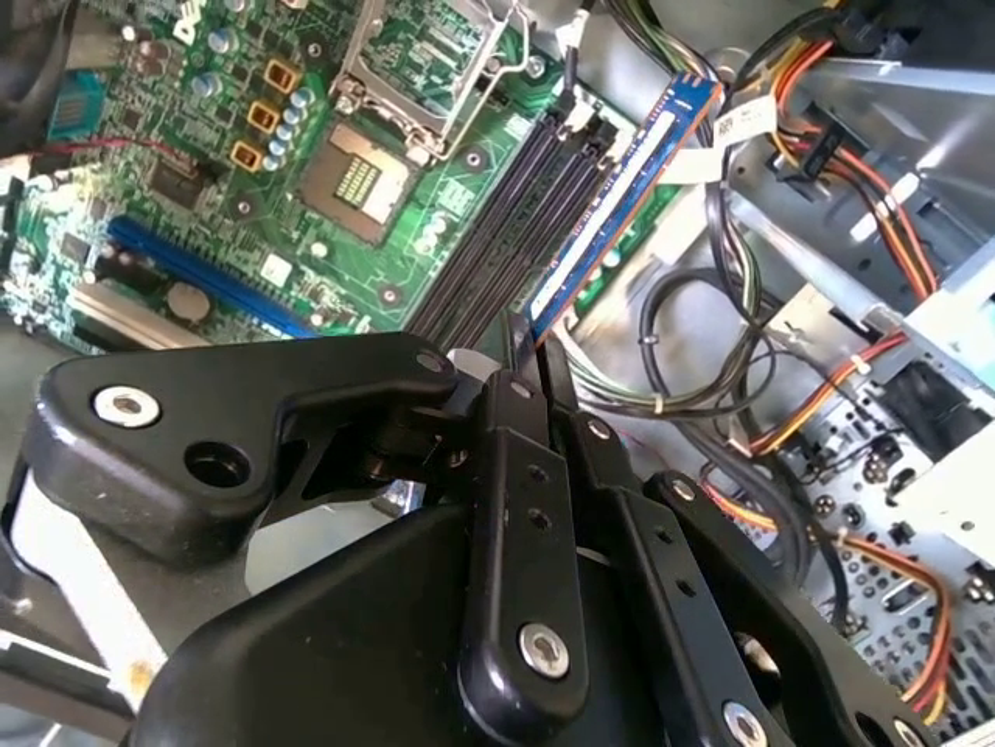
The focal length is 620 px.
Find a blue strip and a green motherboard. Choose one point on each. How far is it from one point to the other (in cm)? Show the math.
Blue strip: pixel (126, 232), depth ≈ 27.4 cm
Green motherboard: pixel (299, 190), depth ≈ 26.9 cm
Gap in the image plane ≈ 8.1 cm
Depth gap = 27.4 - 26.9 = 0.5 cm
Distance = √(gap in the image plane² + depth gap²) = √(8.1² + 0.5²) = 8.1 cm
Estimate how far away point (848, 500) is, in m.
0.292
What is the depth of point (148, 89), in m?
0.254
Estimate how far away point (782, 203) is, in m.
0.268
